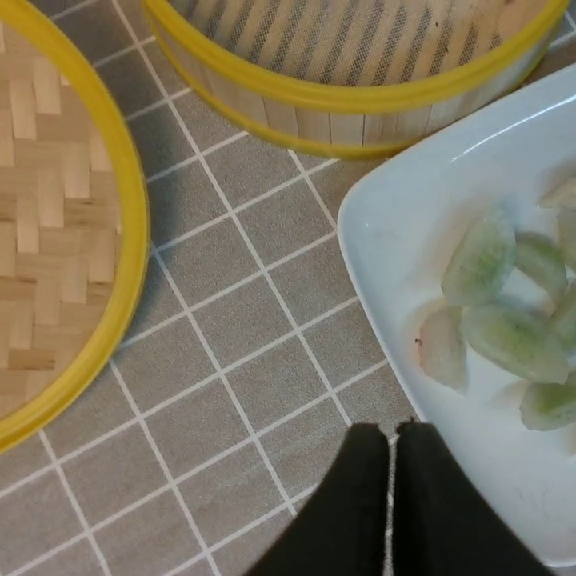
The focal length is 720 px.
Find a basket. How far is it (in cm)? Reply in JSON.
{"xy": [334, 109], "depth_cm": 36.1}
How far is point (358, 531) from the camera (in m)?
0.08
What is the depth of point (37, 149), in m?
0.38
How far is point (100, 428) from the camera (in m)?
0.38
